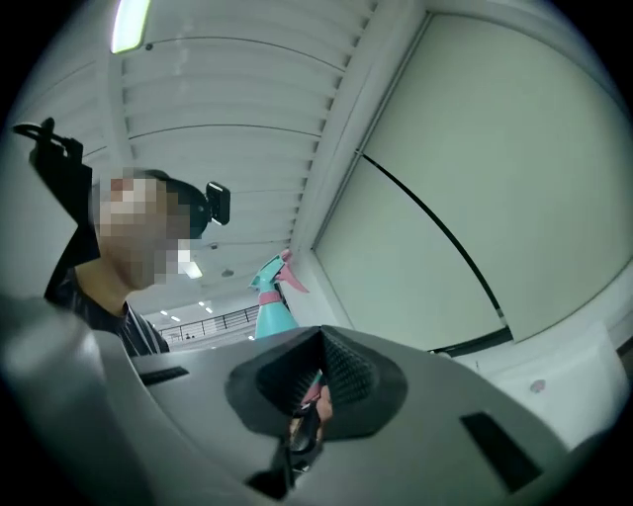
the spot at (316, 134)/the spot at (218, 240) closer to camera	the spot at (316, 134)
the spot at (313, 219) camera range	2.1 m
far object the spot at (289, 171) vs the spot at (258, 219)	the spot at (258, 219)
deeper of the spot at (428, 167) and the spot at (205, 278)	the spot at (205, 278)
